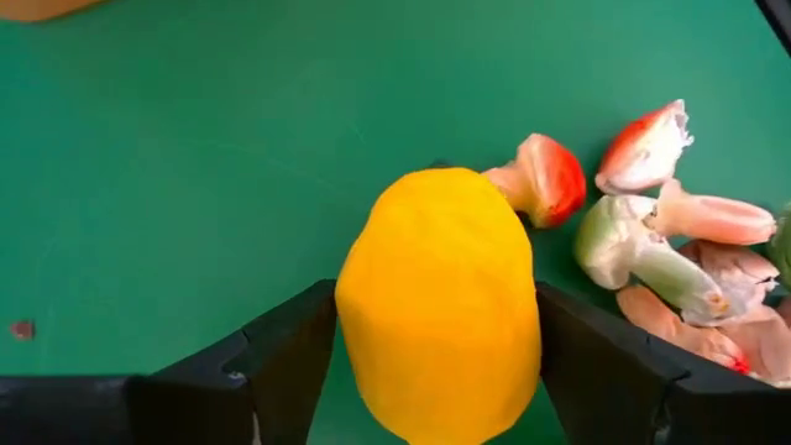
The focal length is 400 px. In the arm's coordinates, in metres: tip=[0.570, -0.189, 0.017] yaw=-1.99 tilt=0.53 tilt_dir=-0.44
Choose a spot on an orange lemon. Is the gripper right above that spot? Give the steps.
Orange lemon: at (439, 310)
Where the gripper would land: (436, 296)
Gap right in the image ≈ -0.002 m
Gap up in the image ≈ -0.003 m
Image right, in the arm's axes = (cos(yaw), sin(yaw)) = (cos(-1.99), sin(-1.99)) = (-0.407, -0.913)
Image up, in the arm's axes = (-sin(yaw), cos(yaw)) = (0.913, -0.407)
Move = gap right · image right + gap up · image up = -0.002 · (-0.407, -0.913) + (-0.003) · (0.913, -0.407) = (-0.002, 0.003) m
New position = tip + move = (0.570, -0.189) + (-0.002, 0.003) = (0.568, -0.186) m
Length of the move = √((-0.002)² + 0.003²) = 0.004 m
Lined up (within 0.02 m)? 0.004 < 0.02, so yes
